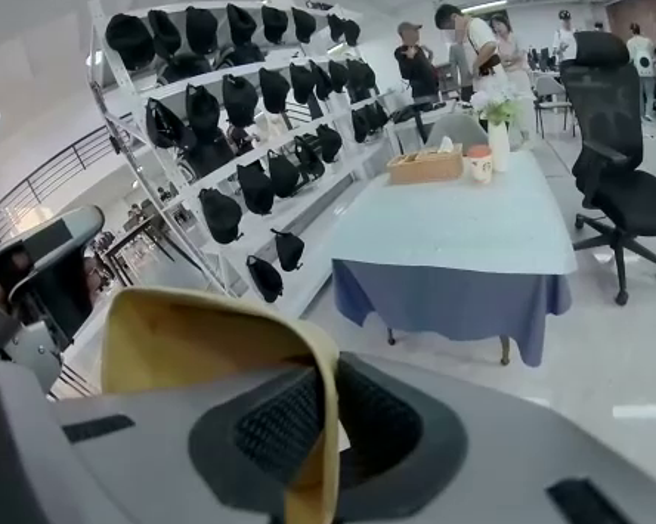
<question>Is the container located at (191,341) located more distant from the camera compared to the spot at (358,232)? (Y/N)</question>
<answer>N</answer>
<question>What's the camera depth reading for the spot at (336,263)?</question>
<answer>about 0.697 meters</answer>
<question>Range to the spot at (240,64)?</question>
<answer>about 0.979 meters</answer>
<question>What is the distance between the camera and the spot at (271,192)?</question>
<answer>about 1.004 meters</answer>
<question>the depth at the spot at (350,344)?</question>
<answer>about 1.164 meters</answer>
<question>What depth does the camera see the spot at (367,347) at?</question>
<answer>about 1.113 meters</answer>
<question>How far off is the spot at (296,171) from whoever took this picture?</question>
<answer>about 1.085 meters</answer>
